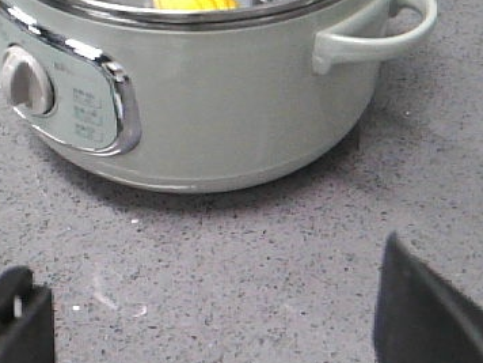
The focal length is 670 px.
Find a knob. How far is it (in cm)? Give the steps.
Position in the image: (26, 84)
Endpoints: (8, 49), (40, 115)
Apparent size = √((40 − 8)² + (115 − 49)²) = 73 px
Actual size ≈ 3.8 cm
Depth = focal length × actual size / apparent size = 670 × 3.8 / 73 = 34.9 cm
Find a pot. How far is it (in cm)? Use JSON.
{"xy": [209, 101], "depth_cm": 33.2}
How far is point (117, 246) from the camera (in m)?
0.382
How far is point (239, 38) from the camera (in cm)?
31.0
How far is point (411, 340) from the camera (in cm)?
9.9
